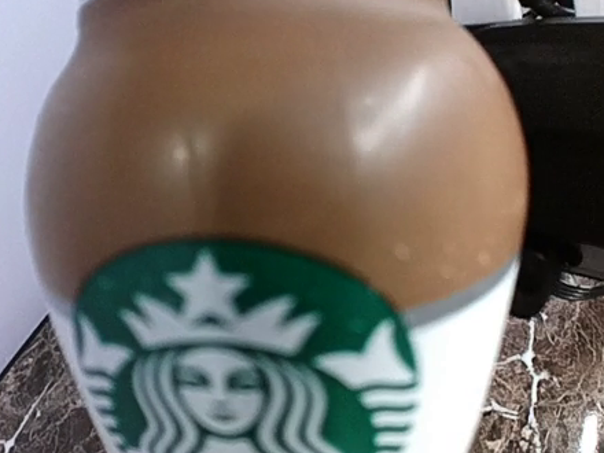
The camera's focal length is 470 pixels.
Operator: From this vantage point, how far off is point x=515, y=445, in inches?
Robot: It's 14.9 inches away.
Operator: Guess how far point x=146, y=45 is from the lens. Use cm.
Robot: 5.0 centimeters.
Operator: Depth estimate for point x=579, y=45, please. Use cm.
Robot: It's about 6.8 centimeters away.
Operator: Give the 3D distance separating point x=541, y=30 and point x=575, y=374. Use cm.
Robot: Estimated: 45.5 centimeters.
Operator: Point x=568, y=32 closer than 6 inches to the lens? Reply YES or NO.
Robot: YES.
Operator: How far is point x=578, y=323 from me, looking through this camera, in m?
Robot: Its depth is about 0.452 meters.
